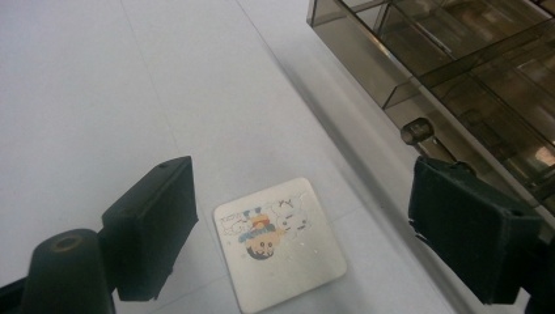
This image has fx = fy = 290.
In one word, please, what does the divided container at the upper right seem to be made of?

Plastic

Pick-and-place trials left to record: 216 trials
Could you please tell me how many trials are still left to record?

There are 216 trials left to record.

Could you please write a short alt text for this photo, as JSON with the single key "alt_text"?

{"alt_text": "Two dark gripper fingers above a white surface with a square cartoon-printed piece and a see-through smoky organizer"}

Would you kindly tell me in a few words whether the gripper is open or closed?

Open, fingers apart

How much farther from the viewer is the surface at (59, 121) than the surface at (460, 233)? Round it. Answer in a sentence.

The depth of the surface at (59, 121) exceeds that of the surface at (460, 233) by 0.11m.

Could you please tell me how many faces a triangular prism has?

A triangular prism has five faces.

